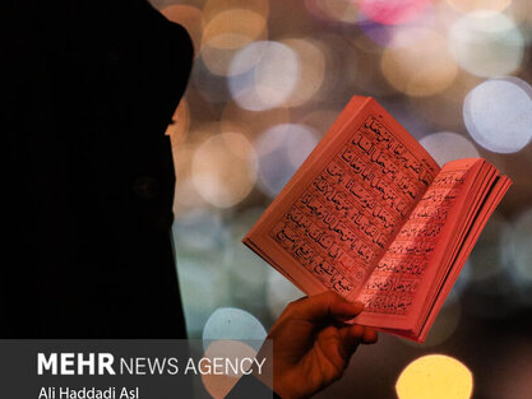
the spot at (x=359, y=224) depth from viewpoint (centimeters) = 64.2
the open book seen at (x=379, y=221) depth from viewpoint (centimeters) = 64.6
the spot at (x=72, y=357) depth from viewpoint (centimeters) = 46.8
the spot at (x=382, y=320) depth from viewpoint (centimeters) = 59.7
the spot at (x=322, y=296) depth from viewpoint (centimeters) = 61.0
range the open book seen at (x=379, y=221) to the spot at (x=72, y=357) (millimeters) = 247
